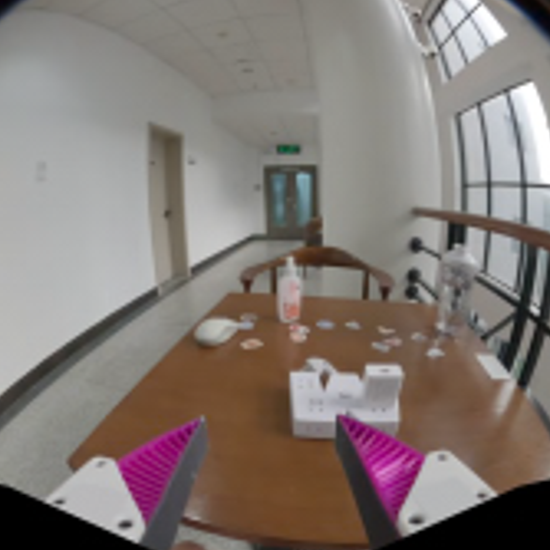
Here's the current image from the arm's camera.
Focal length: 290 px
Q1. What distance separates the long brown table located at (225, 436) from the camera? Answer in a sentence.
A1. From where the picture was taken, the long brown table located at (225, 436) is about 0.32 meters away.

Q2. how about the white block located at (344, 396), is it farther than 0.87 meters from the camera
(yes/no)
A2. No

